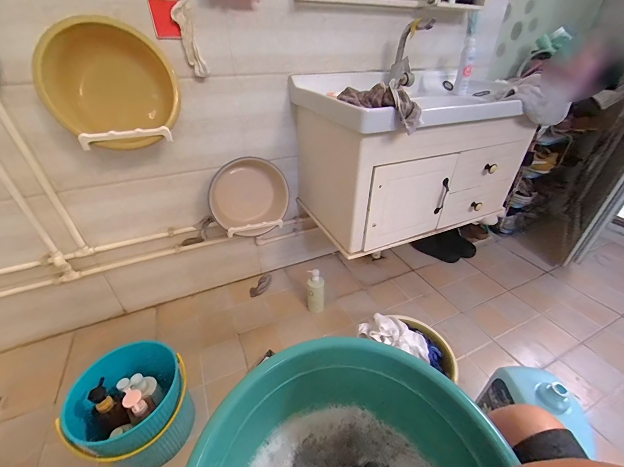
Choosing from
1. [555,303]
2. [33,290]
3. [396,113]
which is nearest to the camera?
[396,113]

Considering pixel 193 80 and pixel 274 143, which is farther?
pixel 274 143

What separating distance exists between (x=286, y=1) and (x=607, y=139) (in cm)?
186.0

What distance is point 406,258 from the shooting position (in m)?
1.546

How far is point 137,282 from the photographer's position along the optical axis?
116.0cm

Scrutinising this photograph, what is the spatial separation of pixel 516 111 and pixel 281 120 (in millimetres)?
805

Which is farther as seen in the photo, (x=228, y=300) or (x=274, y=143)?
(x=228, y=300)

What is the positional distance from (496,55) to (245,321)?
1790 millimetres

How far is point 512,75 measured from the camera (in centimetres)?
141.4

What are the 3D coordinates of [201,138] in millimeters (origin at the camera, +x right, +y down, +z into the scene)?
(-392, -339, 991)

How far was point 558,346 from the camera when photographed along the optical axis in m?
1.113

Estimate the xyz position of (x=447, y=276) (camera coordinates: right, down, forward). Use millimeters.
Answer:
(684, 219, 1408)

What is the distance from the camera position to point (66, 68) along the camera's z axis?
2.254 feet

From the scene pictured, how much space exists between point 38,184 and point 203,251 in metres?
0.565

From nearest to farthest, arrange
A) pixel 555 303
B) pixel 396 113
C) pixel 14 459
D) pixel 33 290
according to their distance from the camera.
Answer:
pixel 396 113 < pixel 14 459 < pixel 33 290 < pixel 555 303

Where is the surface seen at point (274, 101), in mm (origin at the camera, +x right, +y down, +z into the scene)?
(-133, -475, 998)

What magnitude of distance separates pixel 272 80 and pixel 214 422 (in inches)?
38.09

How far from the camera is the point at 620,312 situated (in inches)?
48.31

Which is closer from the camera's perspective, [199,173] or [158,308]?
[199,173]

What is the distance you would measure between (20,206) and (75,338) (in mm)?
581

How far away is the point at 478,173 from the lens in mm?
1048

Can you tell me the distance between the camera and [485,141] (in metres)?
0.989

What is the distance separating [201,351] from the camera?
3.375ft
